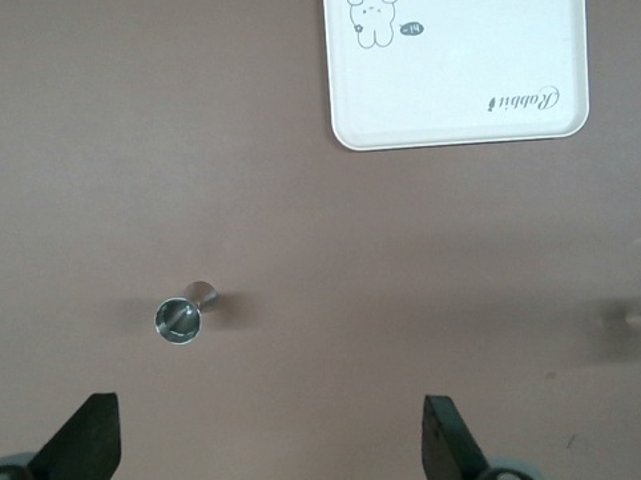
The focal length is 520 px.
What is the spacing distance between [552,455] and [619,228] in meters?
0.299

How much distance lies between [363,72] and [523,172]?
9.01 inches

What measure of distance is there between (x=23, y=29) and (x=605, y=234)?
74.9cm

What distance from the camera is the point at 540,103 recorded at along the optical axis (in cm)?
62.4

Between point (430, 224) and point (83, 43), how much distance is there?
471mm

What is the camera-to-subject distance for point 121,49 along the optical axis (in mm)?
601

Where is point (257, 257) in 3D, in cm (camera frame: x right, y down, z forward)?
(-7.7, 2.1, 62.9)

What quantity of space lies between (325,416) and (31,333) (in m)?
0.380

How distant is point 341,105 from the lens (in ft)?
2.016

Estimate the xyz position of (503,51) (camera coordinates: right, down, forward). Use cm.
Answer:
(21.8, -22.6, 61.8)

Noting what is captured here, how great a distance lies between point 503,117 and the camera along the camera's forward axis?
62.4 cm

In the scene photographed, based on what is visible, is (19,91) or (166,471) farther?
(166,471)

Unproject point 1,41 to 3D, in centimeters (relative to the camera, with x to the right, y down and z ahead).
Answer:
(-38.1, -23.7, 59.5)

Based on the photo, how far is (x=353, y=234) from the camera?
2.071 ft

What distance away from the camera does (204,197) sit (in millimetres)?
620

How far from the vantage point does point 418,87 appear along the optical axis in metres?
0.617

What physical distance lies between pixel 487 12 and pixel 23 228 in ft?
2.026

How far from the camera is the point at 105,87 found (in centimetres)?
60.4

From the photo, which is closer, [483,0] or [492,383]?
[483,0]

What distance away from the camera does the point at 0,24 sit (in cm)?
59.3
